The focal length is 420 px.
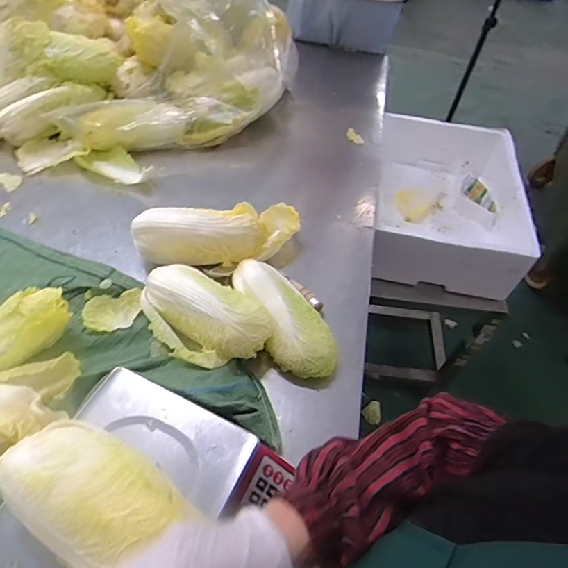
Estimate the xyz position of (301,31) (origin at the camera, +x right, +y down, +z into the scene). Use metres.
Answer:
(0.064, -0.914, 1.538)

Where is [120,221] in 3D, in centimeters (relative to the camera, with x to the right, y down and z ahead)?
(-34.8, -13.2, 90.4)

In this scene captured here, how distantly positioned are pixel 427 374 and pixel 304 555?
1298 mm

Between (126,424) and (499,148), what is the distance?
1345 millimetres

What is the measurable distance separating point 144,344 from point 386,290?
2.238 feet

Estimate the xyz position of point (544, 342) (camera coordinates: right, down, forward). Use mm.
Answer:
(1066, 240, 1736)

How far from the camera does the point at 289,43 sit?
1.208m

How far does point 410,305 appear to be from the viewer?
115.2cm

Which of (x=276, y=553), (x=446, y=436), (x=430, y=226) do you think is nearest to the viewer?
(x=276, y=553)

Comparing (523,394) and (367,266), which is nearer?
(367,266)

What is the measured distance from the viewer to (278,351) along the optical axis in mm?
683

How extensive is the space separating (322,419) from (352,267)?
346 millimetres

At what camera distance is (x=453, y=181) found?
57.67 inches

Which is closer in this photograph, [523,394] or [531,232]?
[531,232]

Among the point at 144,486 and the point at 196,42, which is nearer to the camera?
the point at 144,486

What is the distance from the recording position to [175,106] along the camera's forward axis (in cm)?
105.4

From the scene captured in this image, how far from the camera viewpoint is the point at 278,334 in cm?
68.8

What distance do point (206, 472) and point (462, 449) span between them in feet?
0.949

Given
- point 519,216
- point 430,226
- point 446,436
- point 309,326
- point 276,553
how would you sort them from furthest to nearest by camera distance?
point 430,226, point 519,216, point 309,326, point 446,436, point 276,553

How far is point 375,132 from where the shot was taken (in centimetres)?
130.7

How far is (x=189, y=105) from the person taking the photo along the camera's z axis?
106.2cm

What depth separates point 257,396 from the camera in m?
0.668

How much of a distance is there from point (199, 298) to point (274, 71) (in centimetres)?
77.2
